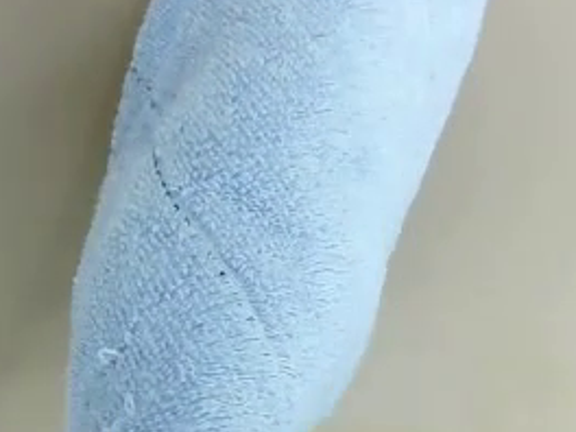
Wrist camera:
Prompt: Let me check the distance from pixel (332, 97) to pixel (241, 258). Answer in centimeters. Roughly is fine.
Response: Roughly 5cm in a straight line.

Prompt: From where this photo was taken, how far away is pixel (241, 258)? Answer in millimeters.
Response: Roughly 137mm from the viewpoint.

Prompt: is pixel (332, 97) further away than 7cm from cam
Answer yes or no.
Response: Yes

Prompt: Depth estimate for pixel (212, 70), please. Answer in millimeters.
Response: I'd estimate 168mm.

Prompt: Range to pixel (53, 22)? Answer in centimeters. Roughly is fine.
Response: That's 23cm.

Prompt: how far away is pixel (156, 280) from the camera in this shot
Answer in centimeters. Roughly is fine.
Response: Roughly 13cm.

